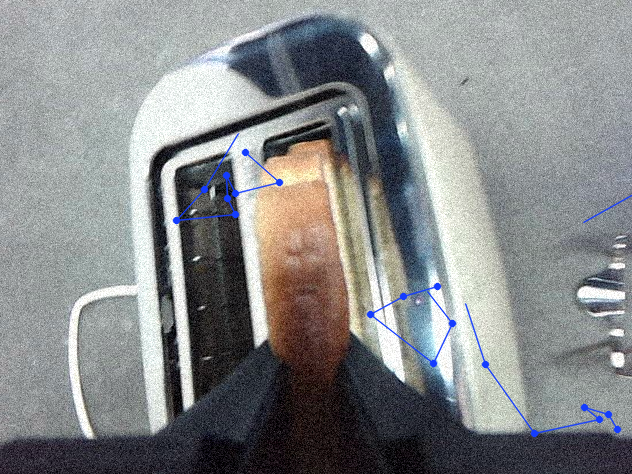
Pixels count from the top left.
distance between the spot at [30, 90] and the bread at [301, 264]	61.3 centimeters.
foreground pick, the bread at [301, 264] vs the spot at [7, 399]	The bread at [301, 264].
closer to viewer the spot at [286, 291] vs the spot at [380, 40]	The spot at [286, 291].
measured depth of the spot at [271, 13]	45.2 centimeters.
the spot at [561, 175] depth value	34.3 centimeters.
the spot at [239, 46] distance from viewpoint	25.0 centimeters.
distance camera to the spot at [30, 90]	59.2 centimeters.
